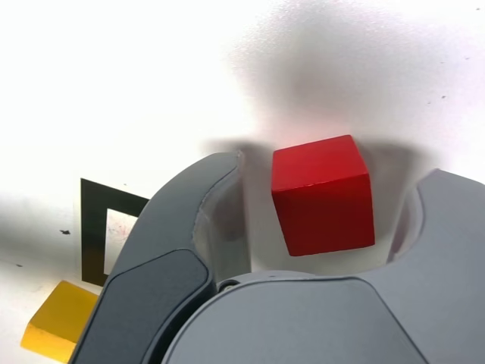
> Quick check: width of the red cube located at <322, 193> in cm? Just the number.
4.0
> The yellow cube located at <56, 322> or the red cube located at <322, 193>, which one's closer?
red cube
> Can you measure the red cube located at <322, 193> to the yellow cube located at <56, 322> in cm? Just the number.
22.3
